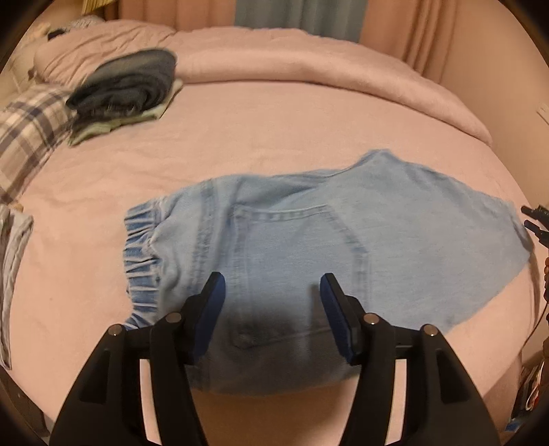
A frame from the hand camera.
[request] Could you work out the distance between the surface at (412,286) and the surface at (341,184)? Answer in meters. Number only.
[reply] 0.102
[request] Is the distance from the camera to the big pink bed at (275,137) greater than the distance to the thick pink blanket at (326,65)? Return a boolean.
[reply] False
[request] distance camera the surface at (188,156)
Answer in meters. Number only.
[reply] 0.203
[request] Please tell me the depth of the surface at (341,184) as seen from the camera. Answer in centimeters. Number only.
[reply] 17.1
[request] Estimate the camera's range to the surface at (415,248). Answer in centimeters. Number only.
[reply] 14.8
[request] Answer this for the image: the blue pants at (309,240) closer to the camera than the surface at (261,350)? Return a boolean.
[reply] False
